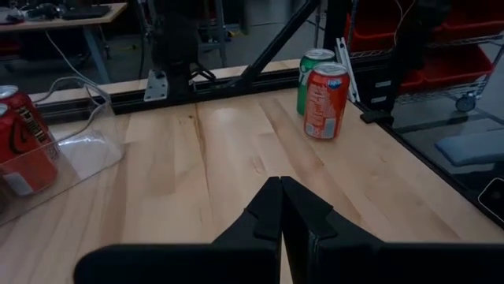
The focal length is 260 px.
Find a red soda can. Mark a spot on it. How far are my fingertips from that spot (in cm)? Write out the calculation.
Where the fingertips would meet: pixel (277, 189), depth ≈ 11.0 cm
Red soda can: pixel (329, 77), depth ≈ 38.7 cm
Forward = object depth - fingertip depth = 38.7 - 11.0 = 27.7 cm
Right of the fingertips ≈ 10.5 cm
Down from the fingertips ≈ -12.0 cm
Total distance = √(forward² + right² + down²) = √(27.7² + 10.5² + (-12.0)²) = 32.0 cm
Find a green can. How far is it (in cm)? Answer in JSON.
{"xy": [317, 55], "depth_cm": 44.5}
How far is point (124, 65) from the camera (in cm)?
317.6
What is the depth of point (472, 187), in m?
0.35
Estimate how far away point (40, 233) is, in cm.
32.6
